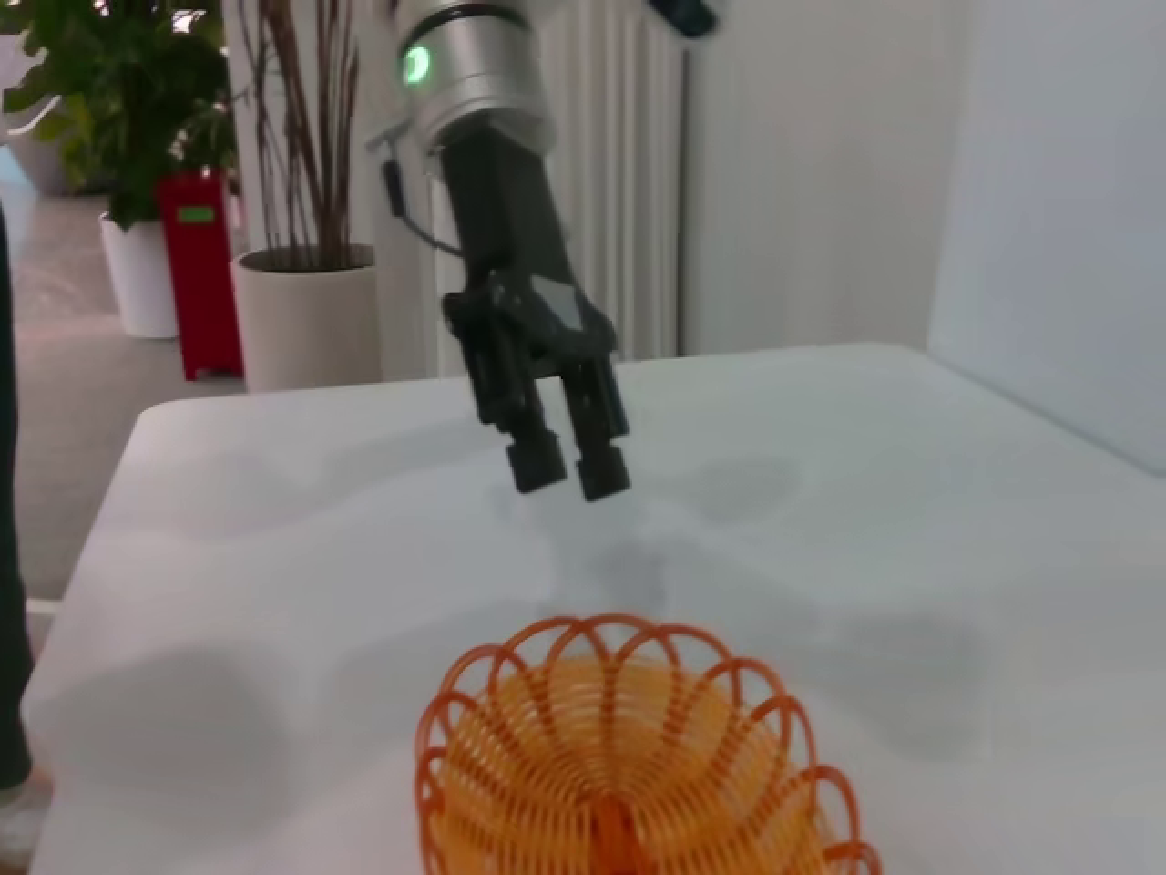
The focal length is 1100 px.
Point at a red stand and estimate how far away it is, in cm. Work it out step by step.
Position in the image: (192, 199)
Opposite edges: (190, 173), (212, 368)
Size in the image = sqrt((212 - 190)^2 + (368 - 173)^2) = 196 px
Real size: about 54.0 cm
Distance = focal length * real size / size in the image = 1100 * 54.0 / 196 = 303.1 cm
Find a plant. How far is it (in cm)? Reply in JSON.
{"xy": [135, 68], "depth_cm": 314.0}
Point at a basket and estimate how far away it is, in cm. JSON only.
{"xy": [596, 757], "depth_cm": 38.2}
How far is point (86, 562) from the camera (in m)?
0.56
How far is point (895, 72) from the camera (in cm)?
94.5
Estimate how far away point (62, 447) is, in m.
2.67
